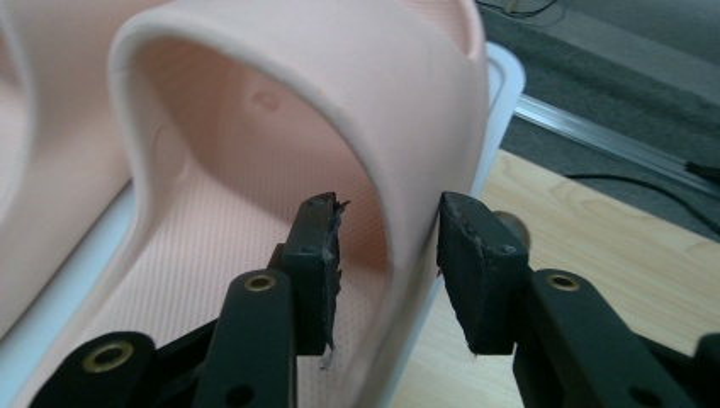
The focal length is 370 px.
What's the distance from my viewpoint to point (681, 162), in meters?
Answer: 1.121
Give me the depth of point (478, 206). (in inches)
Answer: 3.7
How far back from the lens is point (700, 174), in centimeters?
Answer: 109.4
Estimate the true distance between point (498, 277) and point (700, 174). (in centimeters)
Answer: 142.6
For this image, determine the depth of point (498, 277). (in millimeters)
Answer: 73
